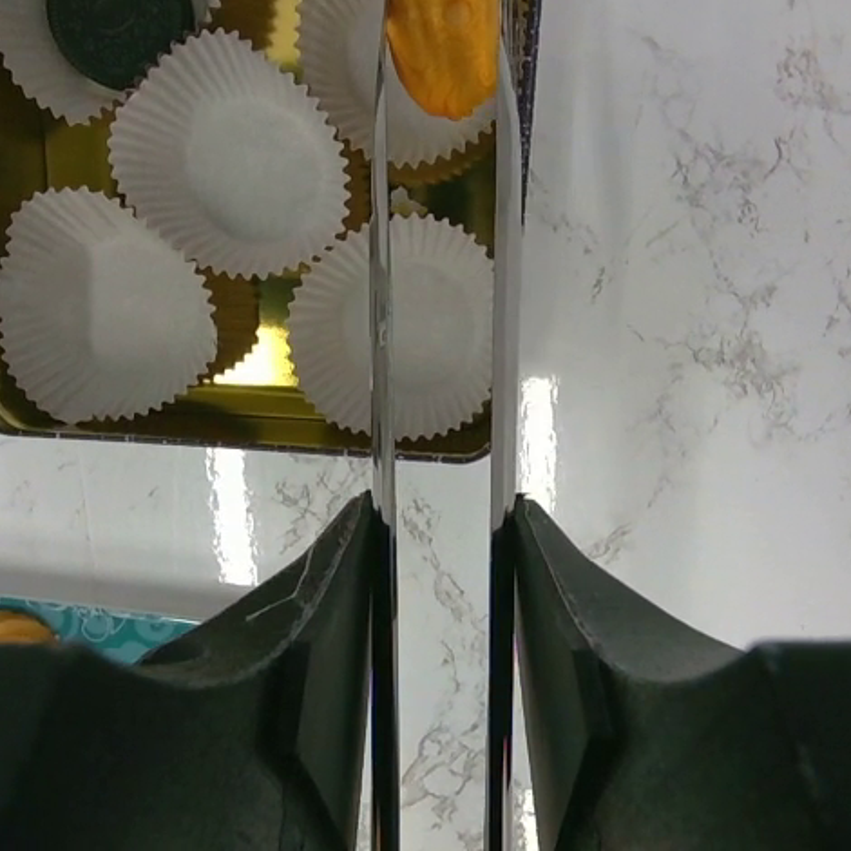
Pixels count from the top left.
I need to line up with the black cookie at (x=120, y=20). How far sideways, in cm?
left 10.5 centimeters
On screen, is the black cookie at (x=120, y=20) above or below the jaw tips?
above
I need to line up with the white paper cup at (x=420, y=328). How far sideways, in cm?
left 0.8 centimeters
